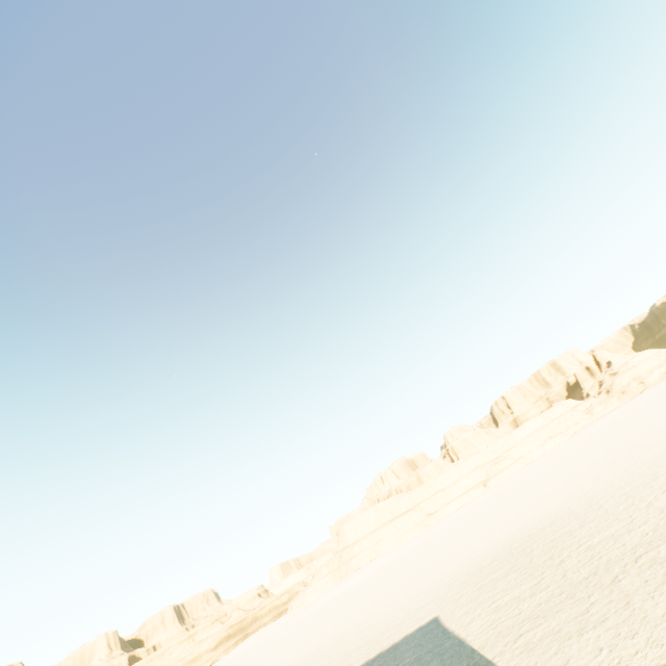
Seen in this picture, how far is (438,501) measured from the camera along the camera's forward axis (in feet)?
258

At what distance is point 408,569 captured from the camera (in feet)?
107

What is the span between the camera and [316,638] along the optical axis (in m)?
26.7

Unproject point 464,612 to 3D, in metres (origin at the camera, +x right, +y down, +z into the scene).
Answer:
(4.91, 10.42, 12.42)

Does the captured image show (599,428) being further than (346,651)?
Yes

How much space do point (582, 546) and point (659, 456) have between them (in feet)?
31.2

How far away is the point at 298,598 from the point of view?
74.5 metres

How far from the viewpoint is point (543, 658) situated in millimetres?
7062

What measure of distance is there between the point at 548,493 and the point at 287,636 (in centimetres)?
3661

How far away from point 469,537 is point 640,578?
24664mm

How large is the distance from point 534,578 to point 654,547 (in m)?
4.33

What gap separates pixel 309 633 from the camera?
105 ft

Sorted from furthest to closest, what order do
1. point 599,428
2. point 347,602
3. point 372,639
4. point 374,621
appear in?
point 599,428 → point 347,602 → point 374,621 → point 372,639

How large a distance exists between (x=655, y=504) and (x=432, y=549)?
3054cm

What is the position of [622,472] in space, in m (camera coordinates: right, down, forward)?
(15.75, 7.61, 18.09)

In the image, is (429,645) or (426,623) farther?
(426,623)

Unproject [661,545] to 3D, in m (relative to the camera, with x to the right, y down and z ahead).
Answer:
(8.40, 5.45, 8.52)

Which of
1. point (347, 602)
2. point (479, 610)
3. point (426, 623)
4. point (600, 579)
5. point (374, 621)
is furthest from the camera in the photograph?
point (347, 602)

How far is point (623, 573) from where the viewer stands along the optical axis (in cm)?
832

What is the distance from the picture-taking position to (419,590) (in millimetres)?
20609

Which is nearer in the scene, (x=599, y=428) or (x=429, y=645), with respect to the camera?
(x=429, y=645)

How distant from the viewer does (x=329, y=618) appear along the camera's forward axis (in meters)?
33.4

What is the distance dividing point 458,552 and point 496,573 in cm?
1270
